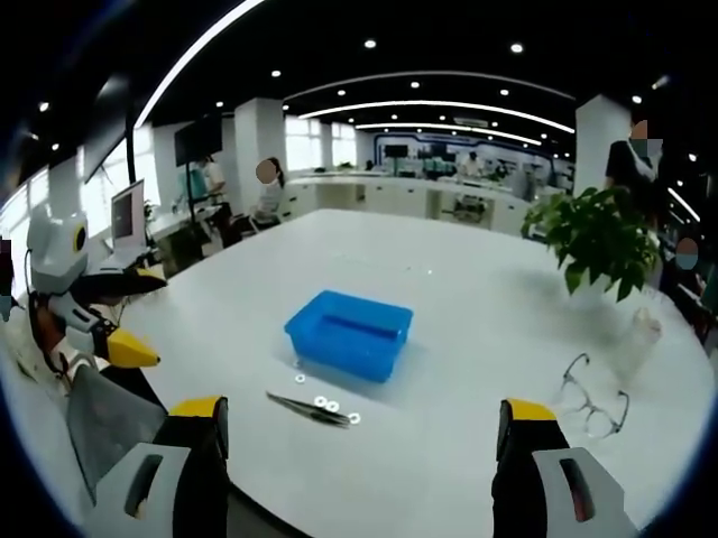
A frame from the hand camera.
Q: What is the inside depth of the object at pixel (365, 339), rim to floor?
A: 5.0 cm
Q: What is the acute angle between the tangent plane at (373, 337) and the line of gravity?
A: 86°
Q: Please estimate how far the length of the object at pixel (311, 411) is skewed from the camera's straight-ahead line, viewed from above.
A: 71°
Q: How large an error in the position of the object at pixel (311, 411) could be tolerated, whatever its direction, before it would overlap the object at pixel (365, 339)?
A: 6.1 cm
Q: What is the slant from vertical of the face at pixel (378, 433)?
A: 90°
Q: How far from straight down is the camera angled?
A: 64°
